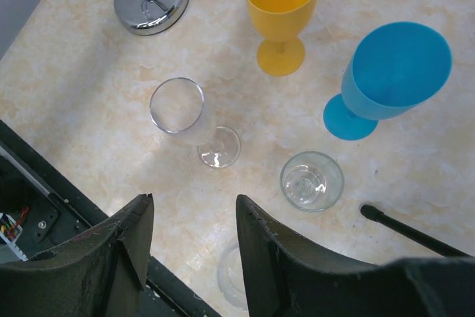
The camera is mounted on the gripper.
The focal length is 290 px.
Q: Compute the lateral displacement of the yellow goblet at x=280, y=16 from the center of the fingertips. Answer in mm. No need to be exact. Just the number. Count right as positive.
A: 91
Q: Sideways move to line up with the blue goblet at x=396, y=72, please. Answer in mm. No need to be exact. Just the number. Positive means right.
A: 220
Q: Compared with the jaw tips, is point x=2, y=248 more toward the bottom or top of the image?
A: bottom
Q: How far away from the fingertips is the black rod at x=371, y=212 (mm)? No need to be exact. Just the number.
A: 329
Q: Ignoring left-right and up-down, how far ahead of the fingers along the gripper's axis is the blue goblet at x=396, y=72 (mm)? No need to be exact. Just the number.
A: 192
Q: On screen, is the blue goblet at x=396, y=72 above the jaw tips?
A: yes
